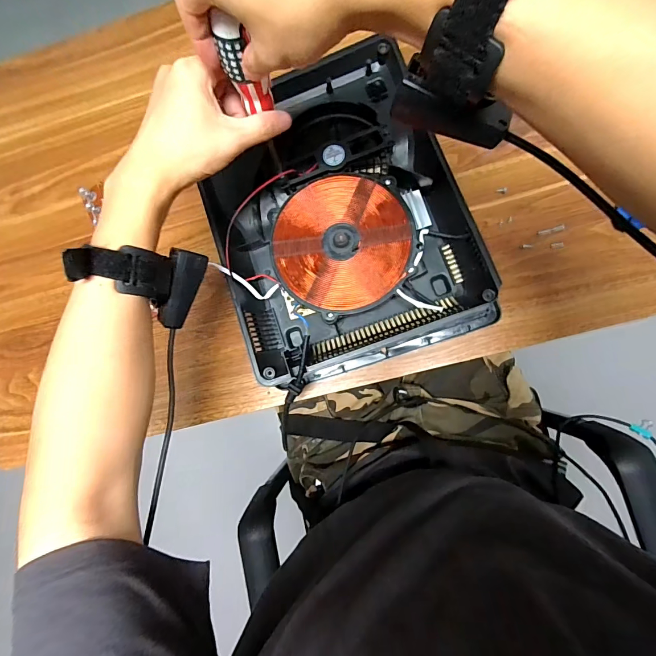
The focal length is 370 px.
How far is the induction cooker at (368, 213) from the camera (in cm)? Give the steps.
Endpoints: (294, 71), (390, 357)
Actual span ≈ 35.2 cm
Span in the image = √((390 − 294)² + (357 − 71)²) = 302 px
Depth = focal length × actual span ÷ span in the image = 370 × 35.2 ÷ 302 = 43.1 cm
